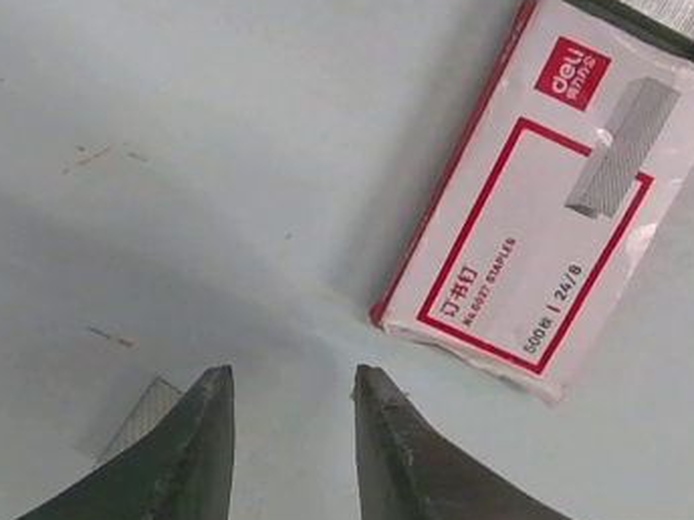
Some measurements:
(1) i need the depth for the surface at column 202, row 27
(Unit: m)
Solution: It's 0.15 m away.
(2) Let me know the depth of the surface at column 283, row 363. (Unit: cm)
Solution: 16 cm, roughly.
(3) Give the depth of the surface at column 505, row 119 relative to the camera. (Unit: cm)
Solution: The camera is 14 cm from the surface at column 505, row 119.
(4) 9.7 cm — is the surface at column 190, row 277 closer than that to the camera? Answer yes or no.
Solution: no
